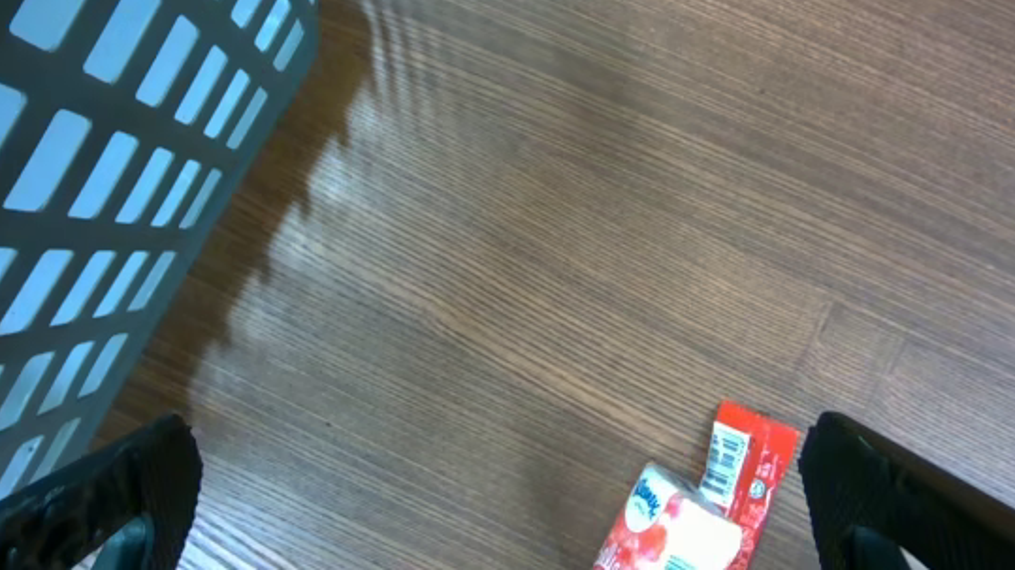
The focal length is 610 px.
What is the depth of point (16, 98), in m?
0.126
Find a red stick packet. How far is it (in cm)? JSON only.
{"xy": [752, 450], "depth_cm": 27.0}
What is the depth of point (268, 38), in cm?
22.5
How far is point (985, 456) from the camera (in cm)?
27.4
